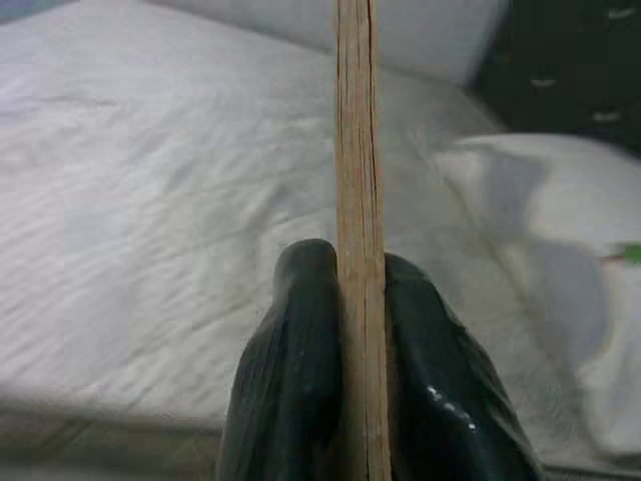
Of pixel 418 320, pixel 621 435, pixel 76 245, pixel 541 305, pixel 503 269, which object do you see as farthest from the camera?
pixel 503 269

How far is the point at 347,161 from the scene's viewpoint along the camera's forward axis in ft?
0.268

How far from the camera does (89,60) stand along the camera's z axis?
33.02 inches

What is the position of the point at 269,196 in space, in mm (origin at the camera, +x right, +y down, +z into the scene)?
(-84, -65, 616)

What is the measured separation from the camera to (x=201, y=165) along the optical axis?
0.632 m

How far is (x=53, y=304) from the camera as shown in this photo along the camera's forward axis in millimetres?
385

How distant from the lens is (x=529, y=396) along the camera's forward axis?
1.500ft

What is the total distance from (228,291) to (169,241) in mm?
104

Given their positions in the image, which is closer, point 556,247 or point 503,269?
point 556,247

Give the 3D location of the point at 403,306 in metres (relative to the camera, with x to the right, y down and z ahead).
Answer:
(0.013, 0.011, 0.066)

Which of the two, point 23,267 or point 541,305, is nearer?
point 23,267

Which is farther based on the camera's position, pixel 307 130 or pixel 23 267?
pixel 307 130

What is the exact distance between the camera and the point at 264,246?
1.727 ft

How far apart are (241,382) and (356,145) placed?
0.049 metres

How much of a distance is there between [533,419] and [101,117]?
749 mm

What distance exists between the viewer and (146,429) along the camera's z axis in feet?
1.076

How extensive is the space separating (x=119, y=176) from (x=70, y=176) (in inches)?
2.28

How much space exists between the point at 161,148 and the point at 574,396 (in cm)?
64.6

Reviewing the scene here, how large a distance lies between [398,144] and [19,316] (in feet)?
2.480

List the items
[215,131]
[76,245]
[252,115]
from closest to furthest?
[76,245] < [215,131] < [252,115]

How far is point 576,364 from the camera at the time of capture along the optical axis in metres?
0.444

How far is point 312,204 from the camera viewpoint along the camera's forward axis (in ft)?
2.070

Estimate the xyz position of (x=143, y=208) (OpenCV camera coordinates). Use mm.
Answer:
(-232, -40, 519)
